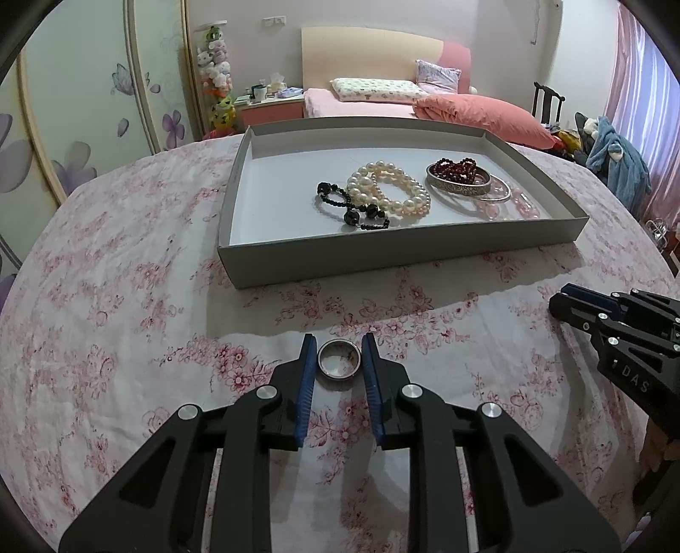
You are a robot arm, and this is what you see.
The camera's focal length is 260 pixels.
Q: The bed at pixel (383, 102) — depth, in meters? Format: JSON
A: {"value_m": 1.477}
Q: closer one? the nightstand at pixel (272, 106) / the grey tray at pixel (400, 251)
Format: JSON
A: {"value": "grey tray"}
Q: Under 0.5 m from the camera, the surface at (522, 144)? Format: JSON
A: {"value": false}
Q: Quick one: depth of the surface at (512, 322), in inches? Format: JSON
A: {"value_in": 5.4}
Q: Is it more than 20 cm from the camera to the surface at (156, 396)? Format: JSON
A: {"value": false}
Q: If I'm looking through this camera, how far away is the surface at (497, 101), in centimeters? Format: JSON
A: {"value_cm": 100.7}
